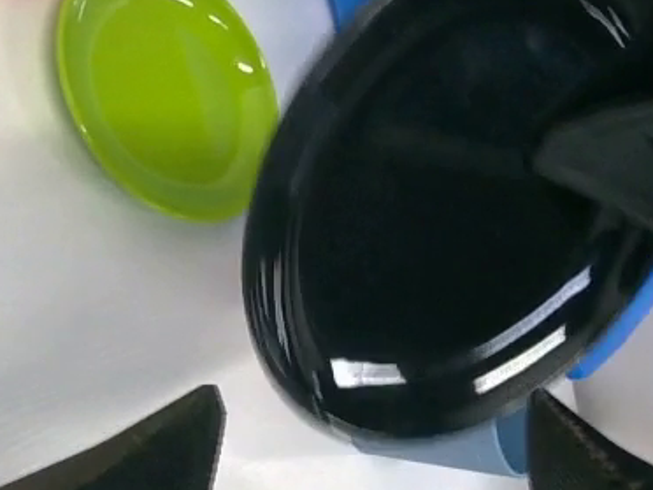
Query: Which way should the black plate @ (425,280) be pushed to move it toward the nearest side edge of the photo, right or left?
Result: right
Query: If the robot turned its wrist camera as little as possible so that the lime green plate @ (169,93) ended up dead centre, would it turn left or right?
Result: left
